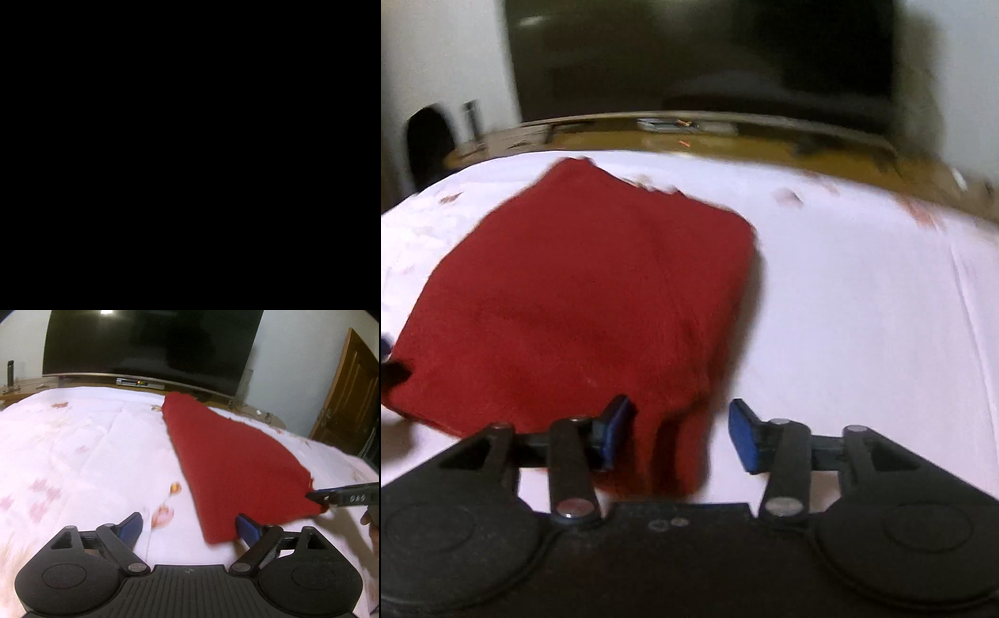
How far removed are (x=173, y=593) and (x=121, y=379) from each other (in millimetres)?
994

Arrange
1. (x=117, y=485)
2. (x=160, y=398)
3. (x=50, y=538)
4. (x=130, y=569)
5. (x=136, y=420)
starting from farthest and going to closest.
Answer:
1. (x=160, y=398)
2. (x=136, y=420)
3. (x=117, y=485)
4. (x=50, y=538)
5. (x=130, y=569)

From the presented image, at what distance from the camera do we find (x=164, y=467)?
0.785 ft

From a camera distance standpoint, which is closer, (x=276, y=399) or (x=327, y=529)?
(x=327, y=529)

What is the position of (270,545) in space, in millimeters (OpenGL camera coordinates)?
(42, -37, -81)

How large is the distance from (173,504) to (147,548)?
0.062 metres

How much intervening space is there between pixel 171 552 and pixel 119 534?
5.7 centimetres

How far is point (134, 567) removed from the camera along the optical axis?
0.062 meters

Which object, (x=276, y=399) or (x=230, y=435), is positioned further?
(x=276, y=399)

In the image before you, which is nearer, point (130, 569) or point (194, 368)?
point (130, 569)

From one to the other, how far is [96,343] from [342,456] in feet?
4.897

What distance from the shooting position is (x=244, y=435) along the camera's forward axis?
0.953 feet

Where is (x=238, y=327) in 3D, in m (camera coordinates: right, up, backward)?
(0.252, 0.766, -0.668)

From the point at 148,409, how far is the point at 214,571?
0.392 meters

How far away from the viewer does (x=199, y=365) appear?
2.644ft

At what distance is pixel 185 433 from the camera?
0.851 feet

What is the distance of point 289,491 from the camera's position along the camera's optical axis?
0.227 meters

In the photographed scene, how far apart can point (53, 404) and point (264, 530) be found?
1.487ft

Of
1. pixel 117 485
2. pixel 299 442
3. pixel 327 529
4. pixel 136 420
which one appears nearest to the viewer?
pixel 117 485

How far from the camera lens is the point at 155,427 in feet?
1.071

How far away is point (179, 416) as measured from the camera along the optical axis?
0.963 feet

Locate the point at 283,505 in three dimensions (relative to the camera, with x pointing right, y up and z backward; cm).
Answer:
(12.1, -4.0, -20.8)

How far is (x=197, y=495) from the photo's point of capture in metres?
0.191
